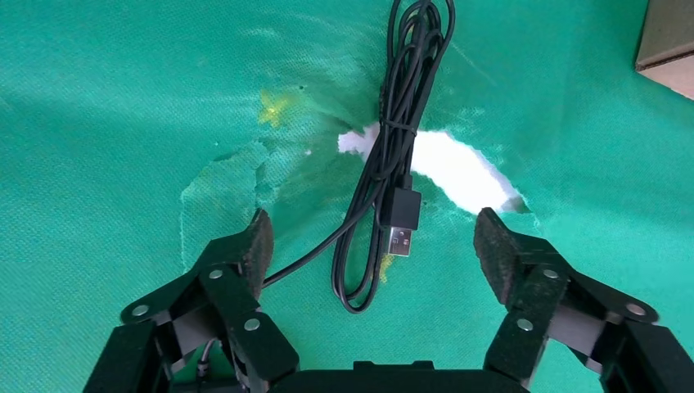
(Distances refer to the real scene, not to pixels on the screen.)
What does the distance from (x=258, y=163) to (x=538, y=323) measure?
14.2 cm

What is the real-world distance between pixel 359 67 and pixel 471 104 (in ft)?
0.233

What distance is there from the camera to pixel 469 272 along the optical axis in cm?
21.4

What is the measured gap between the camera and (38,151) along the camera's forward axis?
6.28 inches

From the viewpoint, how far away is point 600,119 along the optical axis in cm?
23.6

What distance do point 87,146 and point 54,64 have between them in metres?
0.039

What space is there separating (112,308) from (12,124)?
0.093 meters

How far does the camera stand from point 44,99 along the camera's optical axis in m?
0.160

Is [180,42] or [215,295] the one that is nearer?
[215,295]

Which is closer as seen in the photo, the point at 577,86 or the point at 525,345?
the point at 525,345

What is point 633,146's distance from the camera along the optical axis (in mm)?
243

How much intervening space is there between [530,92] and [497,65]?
0.028 metres

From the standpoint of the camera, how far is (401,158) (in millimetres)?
186

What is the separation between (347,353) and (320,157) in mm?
108

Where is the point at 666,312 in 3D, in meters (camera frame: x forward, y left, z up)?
(0.253, -0.227, -0.080)

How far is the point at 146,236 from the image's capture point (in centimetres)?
17.1

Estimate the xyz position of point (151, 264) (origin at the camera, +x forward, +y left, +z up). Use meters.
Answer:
(0.171, 0.095, -0.031)

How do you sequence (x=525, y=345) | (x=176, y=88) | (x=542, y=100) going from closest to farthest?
(x=525, y=345) < (x=176, y=88) < (x=542, y=100)

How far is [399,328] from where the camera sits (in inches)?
8.03

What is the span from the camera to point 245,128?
0.180 meters

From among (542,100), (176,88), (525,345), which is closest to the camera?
(525,345)

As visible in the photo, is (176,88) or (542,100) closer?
(176,88)

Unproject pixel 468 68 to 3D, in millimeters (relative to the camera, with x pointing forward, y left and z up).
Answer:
(211, -71, 78)
